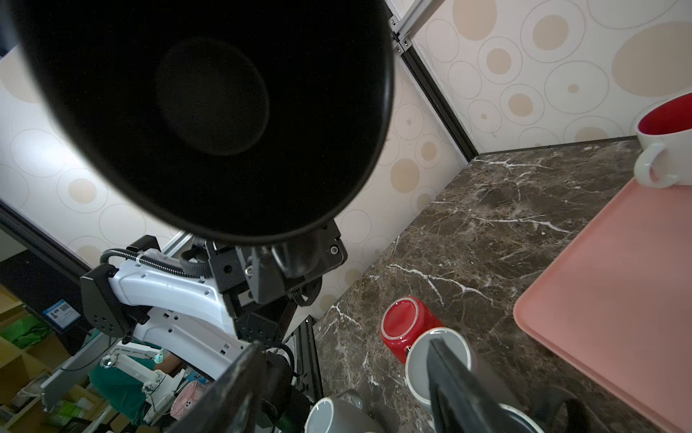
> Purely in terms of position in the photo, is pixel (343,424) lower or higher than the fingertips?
lower
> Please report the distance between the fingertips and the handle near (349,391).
378 millimeters
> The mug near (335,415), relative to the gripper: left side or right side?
left
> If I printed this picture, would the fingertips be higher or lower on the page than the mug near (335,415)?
higher
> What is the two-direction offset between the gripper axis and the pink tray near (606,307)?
right by 302 millimeters, down by 127 millimeters
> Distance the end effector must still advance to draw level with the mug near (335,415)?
106 millimeters
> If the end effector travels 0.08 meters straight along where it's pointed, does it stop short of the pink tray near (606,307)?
yes
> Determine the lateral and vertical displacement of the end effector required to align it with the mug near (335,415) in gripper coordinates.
left by 12 millimeters, down by 266 millimeters
